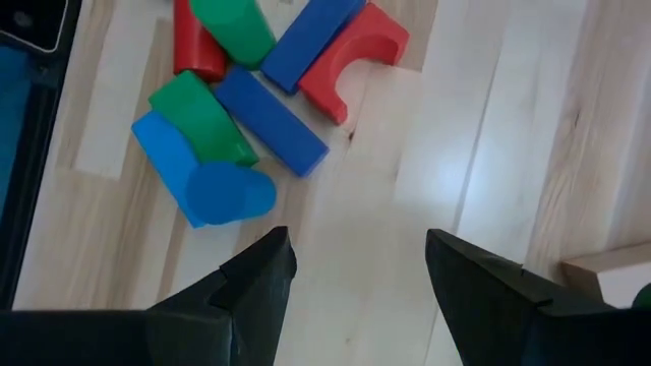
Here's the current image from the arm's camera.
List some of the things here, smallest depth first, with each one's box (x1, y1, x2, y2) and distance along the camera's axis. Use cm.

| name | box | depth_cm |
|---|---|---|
| green block | [190, 0, 276, 69] | 16.1 |
| wooden box | [560, 243, 651, 308] | 16.9 |
| red arch block | [299, 3, 410, 125] | 17.8 |
| red cylinder block | [174, 0, 228, 83] | 18.8 |
| green block | [150, 71, 258, 167] | 19.3 |
| blue rectangular block | [260, 0, 366, 95] | 19.5 |
| blue rectangular block | [215, 66, 329, 177] | 19.7 |
| blue rectangular block | [132, 111, 204, 228] | 20.0 |
| black tray | [0, 0, 81, 309] | 21.8 |

